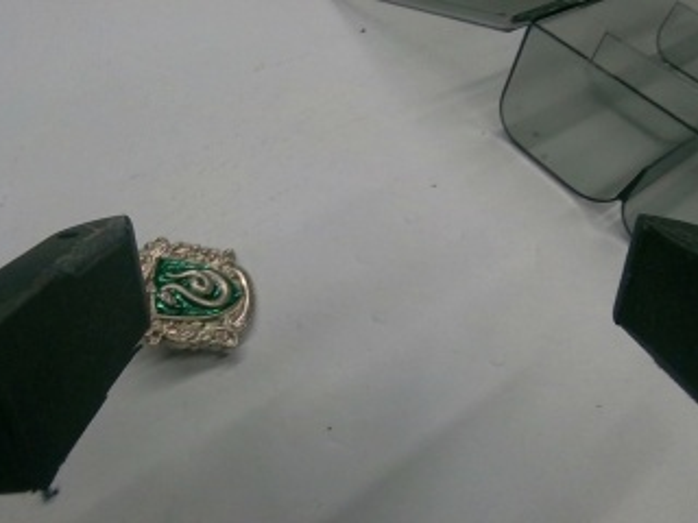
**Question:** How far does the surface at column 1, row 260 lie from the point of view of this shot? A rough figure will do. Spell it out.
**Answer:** Fourteen centimetres.

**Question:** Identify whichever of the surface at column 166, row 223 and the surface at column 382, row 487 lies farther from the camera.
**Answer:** The surface at column 166, row 223.

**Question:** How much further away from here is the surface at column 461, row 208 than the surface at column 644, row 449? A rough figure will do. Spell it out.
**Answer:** Four centimetres.

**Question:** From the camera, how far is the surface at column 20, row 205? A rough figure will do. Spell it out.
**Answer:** Fifteen centimetres.

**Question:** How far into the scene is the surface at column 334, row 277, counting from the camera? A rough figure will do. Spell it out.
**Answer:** Fifteen centimetres.

